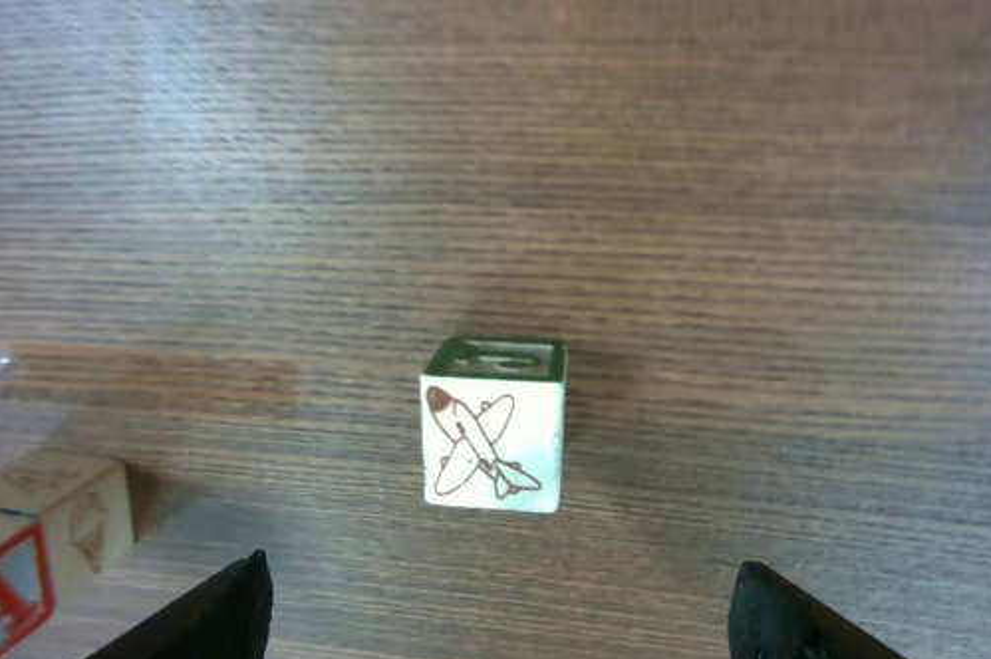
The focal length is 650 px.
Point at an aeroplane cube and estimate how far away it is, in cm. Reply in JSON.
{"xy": [495, 378], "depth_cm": 13.2}
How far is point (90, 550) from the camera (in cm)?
17.6
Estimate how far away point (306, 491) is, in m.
0.181
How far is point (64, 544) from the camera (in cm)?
16.7
